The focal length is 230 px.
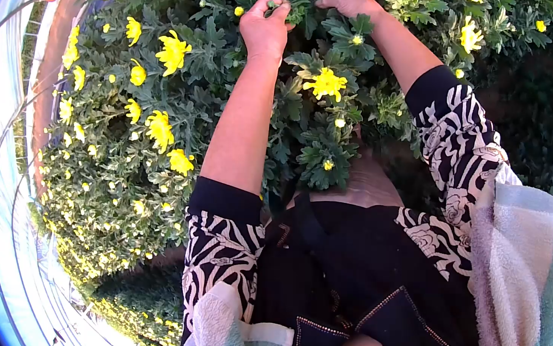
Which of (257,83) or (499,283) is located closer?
(499,283)

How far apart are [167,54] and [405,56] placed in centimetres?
35.8

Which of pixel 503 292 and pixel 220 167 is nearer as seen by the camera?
pixel 503 292

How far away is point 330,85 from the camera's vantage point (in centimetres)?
29.2

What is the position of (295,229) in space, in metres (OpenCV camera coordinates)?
(0.026, 0.083, 0.338)

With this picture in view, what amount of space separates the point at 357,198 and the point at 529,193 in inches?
11.90

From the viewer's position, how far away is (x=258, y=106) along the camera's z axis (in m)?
0.297

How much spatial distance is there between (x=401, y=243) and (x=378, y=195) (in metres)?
0.211

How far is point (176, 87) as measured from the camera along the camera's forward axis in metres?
0.468

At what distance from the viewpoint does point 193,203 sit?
26.2cm

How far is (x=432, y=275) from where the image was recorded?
16.7 cm

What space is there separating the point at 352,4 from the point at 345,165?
273 mm

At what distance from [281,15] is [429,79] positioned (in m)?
0.238

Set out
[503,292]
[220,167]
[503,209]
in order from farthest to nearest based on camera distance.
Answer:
[220,167]
[503,209]
[503,292]

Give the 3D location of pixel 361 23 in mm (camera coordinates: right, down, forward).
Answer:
(115, -220, 273)

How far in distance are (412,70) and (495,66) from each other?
106.7 centimetres

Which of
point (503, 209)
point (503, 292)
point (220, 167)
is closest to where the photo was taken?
point (503, 292)

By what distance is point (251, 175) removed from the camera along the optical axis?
0.288 m

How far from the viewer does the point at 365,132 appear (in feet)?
3.623

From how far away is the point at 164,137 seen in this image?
38.9 centimetres

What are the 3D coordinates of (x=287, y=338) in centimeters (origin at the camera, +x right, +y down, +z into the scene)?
(0.3, 14.2, 16.5)

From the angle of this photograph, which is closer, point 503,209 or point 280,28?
point 503,209

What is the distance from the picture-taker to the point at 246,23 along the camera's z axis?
299mm
